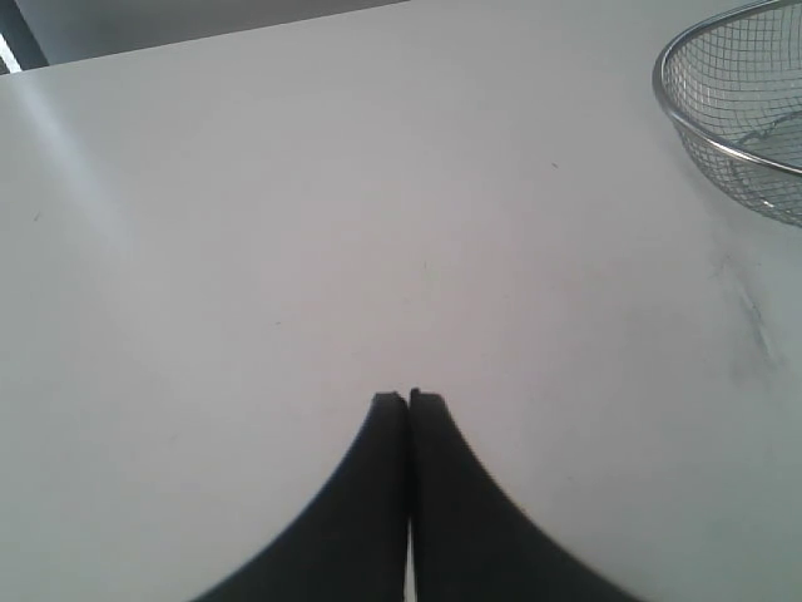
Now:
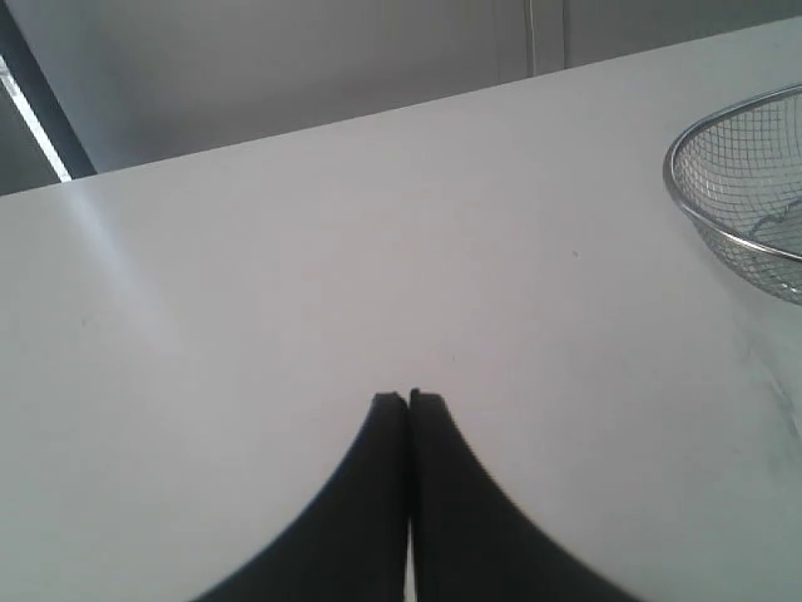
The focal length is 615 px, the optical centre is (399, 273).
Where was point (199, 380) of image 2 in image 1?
[158, 280]
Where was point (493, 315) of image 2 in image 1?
[467, 223]
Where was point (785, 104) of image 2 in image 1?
[781, 14]
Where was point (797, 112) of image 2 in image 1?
[793, 23]
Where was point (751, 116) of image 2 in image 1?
[746, 24]
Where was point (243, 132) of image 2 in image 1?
[208, 26]
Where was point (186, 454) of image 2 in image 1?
[143, 352]
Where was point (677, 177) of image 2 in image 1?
[666, 84]
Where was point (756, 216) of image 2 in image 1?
[741, 131]
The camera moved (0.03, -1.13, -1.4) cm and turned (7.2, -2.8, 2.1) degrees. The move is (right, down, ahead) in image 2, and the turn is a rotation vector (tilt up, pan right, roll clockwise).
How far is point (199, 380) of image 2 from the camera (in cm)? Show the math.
In image 1: (158, 280)
Lens distortion: small
Corrected for the turn = (158, 280) rotated by (-7.2, 2.8, -2.1) degrees = (192, 365)
Shift in y = 365 - 380 = -15 px
Pixels from centre = 365 - 273 = 92 px
Depth = (focal length * move down - pixels from centre * move ahead) / shift = (615 * (-1.13) - 92 * (-1.4)) / (-15) = (-694.95 - (-128.8)) / (-15) = -566.15 / (-15) = 37.7 cm
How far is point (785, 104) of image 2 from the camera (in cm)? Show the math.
In image 1: (781, 14)
Lens distortion: small
Corrected for the turn = (781, 14) rotated by (-7.2, 2.8, -2.1) degrees = (797, 81)
Shift in y = 81 - 104 = -23 px
Pixels from centre = 81 - 273 = -192 px
Depth = (focal length * move down - pixels from centre * move ahead) / shift = (615 * (-1.13) - (-192) * (-1.4)) / (-23) = (-694.95 - 268.8) / (-23) = -963.75 / (-23) = 41.9 cm
